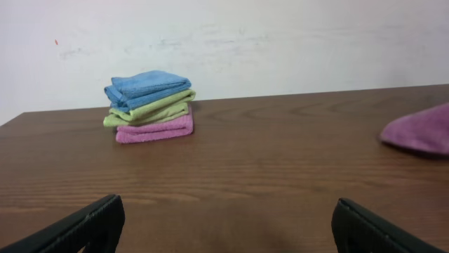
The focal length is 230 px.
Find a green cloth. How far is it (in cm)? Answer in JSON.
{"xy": [169, 108], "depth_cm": 48.3}
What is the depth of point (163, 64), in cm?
62.5
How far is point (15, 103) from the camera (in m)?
0.671
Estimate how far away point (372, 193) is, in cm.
31.2
